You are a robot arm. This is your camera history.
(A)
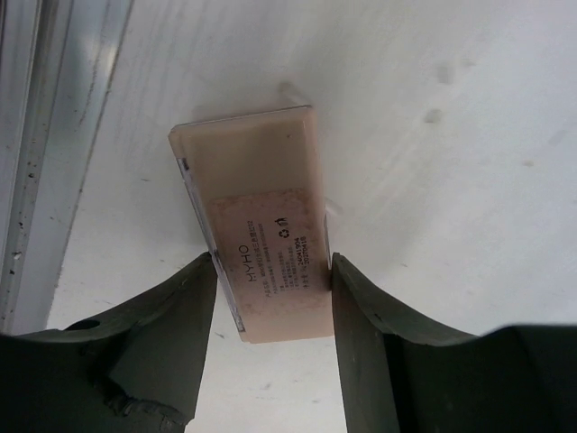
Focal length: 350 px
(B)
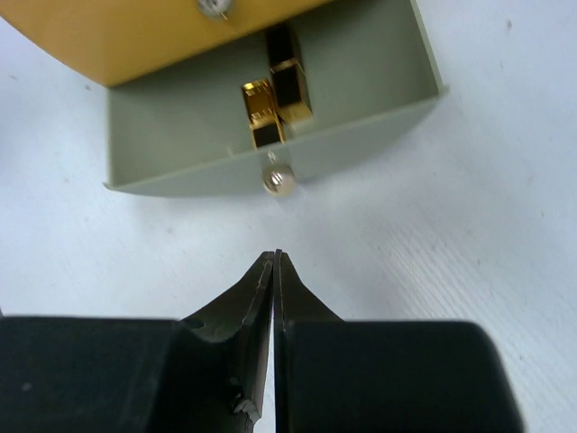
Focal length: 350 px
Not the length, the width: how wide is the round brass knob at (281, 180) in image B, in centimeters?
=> Looks like 2.2 centimetres.
